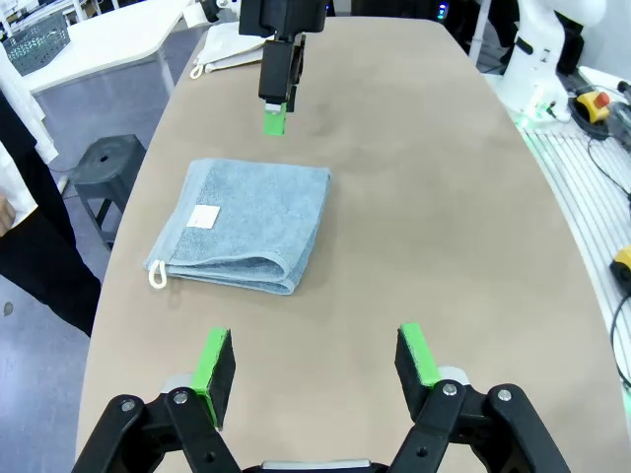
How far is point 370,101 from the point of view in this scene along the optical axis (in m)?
0.548

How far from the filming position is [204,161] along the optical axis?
46.8 cm

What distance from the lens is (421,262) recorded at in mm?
378

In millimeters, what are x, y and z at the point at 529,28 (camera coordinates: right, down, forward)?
(472, -471, 580)

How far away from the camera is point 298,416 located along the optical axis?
29.3 cm

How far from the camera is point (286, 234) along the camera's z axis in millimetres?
399

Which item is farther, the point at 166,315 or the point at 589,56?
the point at 589,56

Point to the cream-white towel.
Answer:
(237, 49)

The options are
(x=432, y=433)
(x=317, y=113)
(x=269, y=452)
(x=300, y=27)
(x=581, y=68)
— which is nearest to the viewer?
(x=432, y=433)

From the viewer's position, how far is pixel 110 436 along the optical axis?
73mm

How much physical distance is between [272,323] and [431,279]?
6.77 inches

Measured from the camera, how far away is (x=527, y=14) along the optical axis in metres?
0.570

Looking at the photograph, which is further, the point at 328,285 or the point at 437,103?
the point at 437,103

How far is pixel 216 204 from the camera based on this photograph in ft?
1.411

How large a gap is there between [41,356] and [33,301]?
12.30 inches

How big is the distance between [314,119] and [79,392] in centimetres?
135.7

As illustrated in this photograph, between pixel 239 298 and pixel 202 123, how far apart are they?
0.318m

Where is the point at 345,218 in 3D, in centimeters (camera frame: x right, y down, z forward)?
(3.6, -2.8, 41.5)
